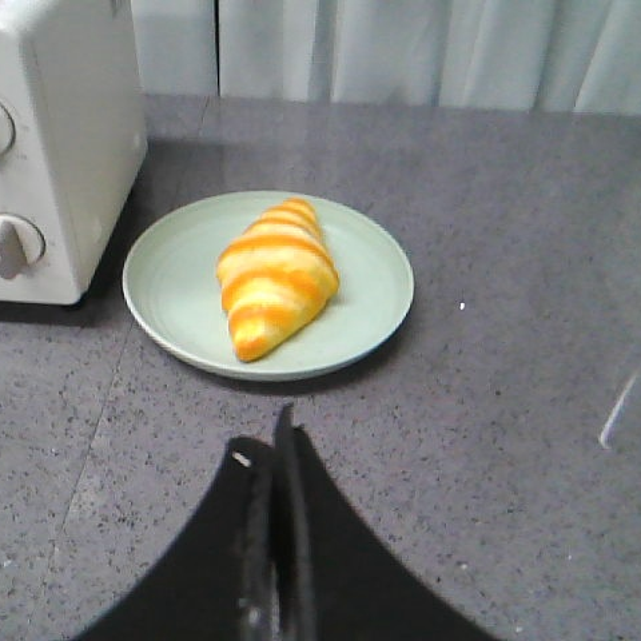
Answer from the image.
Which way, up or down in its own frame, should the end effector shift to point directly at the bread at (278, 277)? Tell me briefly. It's down.
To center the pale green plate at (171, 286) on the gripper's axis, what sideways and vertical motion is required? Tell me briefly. It's 6.7 centimeters left and 8.0 centimeters down.
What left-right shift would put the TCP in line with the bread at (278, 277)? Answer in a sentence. Relative to the jaws, the side-to-side position of the bread at (278, 277) is 0.8 centimeters right.
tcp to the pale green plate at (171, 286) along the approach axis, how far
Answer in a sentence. Along the tool axis, the pale green plate at (171, 286) sits beyond the tool tip by 34.3 centimeters.
